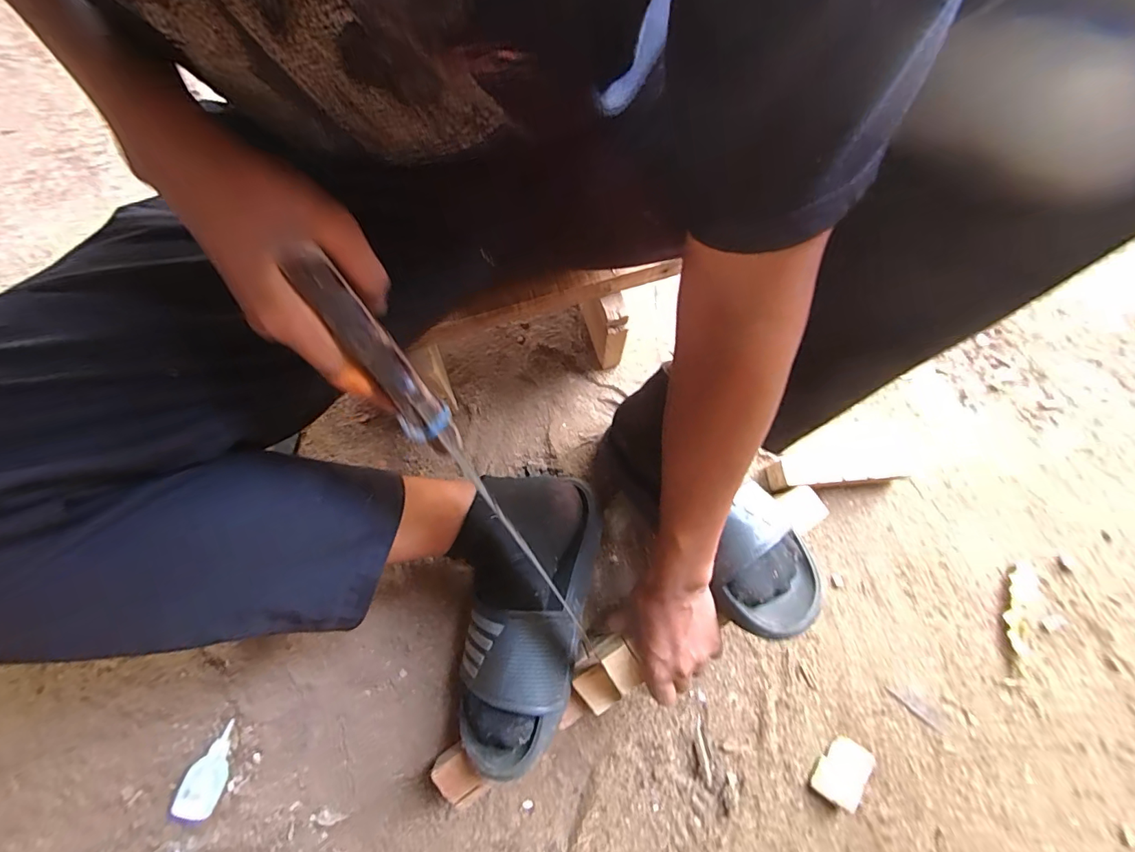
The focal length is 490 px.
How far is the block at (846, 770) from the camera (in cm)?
47.9
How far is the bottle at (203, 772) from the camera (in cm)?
47.5
